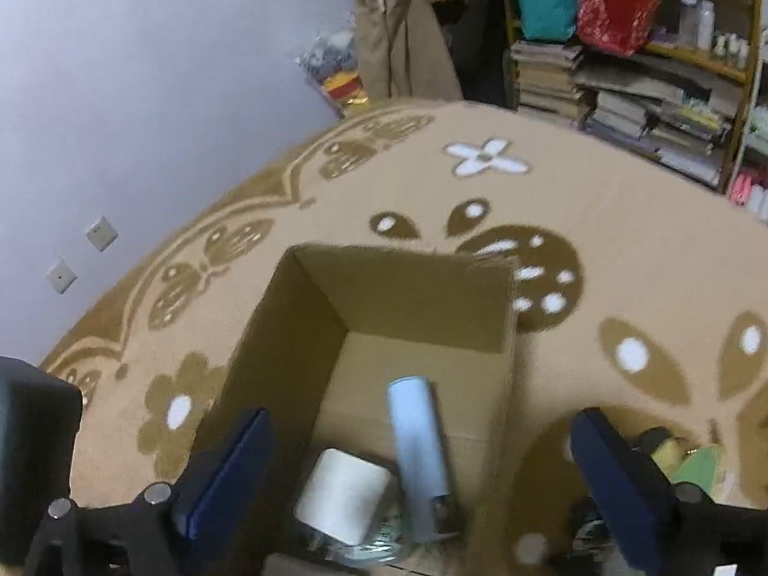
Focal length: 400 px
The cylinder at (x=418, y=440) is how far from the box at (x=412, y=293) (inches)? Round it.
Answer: 4
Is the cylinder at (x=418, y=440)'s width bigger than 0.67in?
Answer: Yep.
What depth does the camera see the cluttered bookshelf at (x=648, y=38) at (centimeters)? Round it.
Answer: 69
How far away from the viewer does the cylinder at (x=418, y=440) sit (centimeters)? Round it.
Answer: 23
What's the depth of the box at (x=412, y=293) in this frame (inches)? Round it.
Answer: 10
